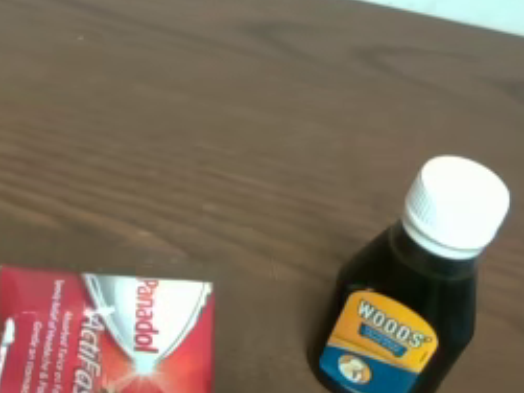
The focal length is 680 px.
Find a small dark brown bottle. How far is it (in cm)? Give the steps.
Pixel: (395, 335)
Endpoints: (364, 248), (473, 325)
Size in pixels = sqrt((473 - 364)^2 + (325 - 248)^2) = 133 px
Real size ≈ 4.7 cm
Distance = focal length * real size / size in pixels = 680 * 4.7 / 133 = 24.0 cm
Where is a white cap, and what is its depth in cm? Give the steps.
Pixel: (456, 212)
Endpoints: (432, 252), (476, 164)
Size in pixels = sqrt((476 - 432)^2 + (252 - 164)^2) = 98 px
Real size ≈ 3.3 cm
Distance = focal length * real size / size in pixels = 680 * 3.3 / 98 = 22.9 cm
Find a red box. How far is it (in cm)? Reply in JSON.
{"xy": [99, 385], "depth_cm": 23.5}
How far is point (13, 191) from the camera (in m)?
0.349
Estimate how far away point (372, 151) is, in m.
0.424
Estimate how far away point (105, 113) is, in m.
0.411
